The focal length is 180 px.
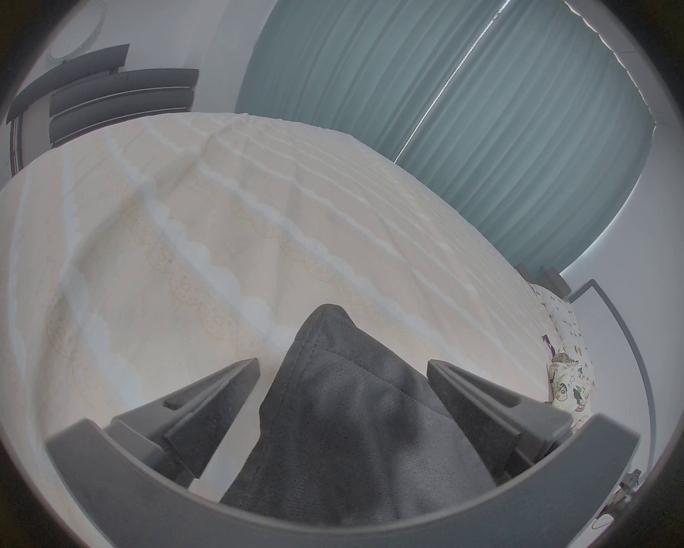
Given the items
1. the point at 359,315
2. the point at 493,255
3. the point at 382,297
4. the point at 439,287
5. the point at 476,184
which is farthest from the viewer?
the point at 476,184

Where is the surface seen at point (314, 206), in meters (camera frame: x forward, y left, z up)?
(0.201, 0.029, 0.077)

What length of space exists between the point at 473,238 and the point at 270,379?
80.4 cm

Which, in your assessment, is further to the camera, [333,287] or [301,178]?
[301,178]

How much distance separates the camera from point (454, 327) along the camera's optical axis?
0.594 ft

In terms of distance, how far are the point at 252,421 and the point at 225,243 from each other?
11.1 cm

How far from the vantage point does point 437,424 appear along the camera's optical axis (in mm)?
90

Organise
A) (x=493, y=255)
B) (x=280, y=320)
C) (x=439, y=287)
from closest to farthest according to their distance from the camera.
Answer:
(x=280, y=320) < (x=439, y=287) < (x=493, y=255)

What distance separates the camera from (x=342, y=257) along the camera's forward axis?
16.7cm

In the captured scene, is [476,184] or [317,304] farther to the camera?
[476,184]

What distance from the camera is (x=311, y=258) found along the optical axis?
148mm

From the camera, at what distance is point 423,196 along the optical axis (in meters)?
0.614

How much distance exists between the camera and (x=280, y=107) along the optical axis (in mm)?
1216

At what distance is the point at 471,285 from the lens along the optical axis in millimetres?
280

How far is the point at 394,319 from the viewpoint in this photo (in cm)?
14.8

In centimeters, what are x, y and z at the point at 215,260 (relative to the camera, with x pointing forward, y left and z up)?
(10.7, 8.1, 0.9)

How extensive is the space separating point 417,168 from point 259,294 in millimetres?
1418

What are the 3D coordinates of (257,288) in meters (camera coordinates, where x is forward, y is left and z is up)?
(0.109, 0.052, -0.009)

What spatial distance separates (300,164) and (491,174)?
4.527ft

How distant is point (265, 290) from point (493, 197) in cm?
155.4

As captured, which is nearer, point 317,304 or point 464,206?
point 317,304

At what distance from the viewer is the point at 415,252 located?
0.816 ft

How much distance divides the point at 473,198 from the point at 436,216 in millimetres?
977
